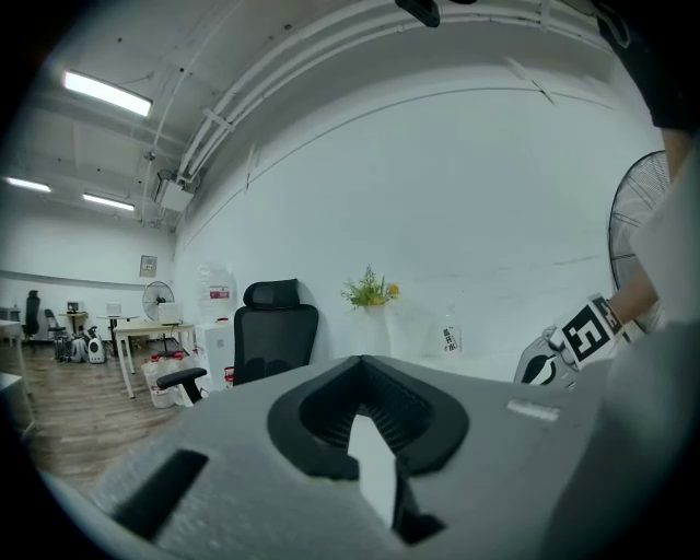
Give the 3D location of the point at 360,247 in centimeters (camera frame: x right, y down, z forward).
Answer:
(3.6, -14.2, 75.4)

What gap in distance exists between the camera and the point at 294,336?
0.760 metres

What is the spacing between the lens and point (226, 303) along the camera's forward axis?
46.15 inches

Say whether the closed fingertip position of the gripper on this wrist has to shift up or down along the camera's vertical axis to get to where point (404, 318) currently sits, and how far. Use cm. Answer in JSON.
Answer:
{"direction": "down", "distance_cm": 11.3}

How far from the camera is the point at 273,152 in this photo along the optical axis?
1.217m

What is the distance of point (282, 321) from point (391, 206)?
0.771m

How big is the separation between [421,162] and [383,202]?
27.2 cm

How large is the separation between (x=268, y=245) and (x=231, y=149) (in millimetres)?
2219

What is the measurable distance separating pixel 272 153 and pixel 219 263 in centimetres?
121.6

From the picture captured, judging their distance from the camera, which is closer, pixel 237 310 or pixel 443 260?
pixel 443 260

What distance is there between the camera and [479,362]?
1.645 ft

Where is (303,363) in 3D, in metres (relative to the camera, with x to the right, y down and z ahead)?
(-0.231, 0.402, 0.707)

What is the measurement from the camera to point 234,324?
82.2cm

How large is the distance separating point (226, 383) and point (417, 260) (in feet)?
4.668

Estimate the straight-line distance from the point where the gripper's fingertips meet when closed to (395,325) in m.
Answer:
0.594

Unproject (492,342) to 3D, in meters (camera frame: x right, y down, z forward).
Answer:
(0.527, 0.244, 0.488)

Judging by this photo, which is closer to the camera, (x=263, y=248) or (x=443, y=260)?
(x=443, y=260)

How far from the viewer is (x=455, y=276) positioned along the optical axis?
1.877 ft

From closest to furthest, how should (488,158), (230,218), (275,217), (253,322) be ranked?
1. (488,158)
2. (253,322)
3. (275,217)
4. (230,218)

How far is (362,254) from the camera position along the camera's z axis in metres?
0.747

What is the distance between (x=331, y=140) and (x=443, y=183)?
0.774 metres

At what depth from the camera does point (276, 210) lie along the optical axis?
41.65 inches

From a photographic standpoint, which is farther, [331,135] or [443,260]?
[331,135]

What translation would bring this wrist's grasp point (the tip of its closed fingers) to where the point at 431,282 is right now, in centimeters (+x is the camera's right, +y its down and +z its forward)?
(30.1, -3.6, 50.1)

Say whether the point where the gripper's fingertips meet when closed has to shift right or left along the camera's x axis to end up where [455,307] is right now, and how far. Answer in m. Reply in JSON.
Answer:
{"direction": "right", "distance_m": 0.384}

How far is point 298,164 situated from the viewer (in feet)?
3.297

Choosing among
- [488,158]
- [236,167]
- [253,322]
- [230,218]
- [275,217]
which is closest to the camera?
[488,158]
